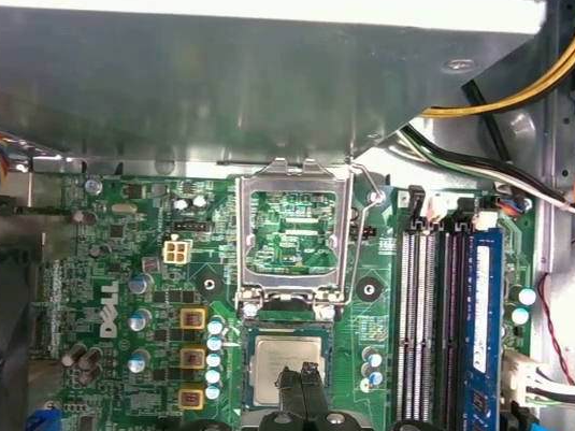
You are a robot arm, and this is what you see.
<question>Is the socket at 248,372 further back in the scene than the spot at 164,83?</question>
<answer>Yes</answer>
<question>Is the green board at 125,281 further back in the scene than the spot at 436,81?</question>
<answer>Yes</answer>
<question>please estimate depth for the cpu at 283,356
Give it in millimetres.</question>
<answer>I'd estimate 194 millimetres.</answer>
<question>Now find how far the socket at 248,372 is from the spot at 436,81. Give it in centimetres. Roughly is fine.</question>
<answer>It's about 15 centimetres.</answer>
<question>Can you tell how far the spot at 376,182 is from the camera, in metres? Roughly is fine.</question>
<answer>Looks like 0.21 metres.</answer>
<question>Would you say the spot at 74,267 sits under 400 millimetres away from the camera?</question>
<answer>Yes</answer>
